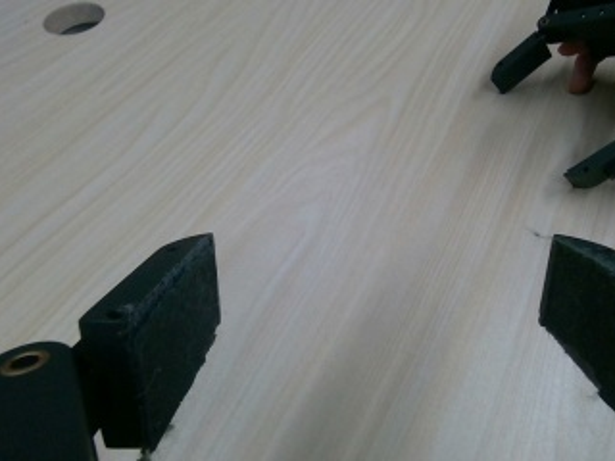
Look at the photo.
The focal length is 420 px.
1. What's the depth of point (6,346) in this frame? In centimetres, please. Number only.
21.7
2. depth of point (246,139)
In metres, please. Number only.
0.284
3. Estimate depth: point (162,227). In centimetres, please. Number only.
24.9
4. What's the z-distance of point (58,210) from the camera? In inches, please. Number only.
10.3
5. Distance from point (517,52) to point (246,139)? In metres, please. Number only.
0.194
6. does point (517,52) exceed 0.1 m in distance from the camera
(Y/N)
Y
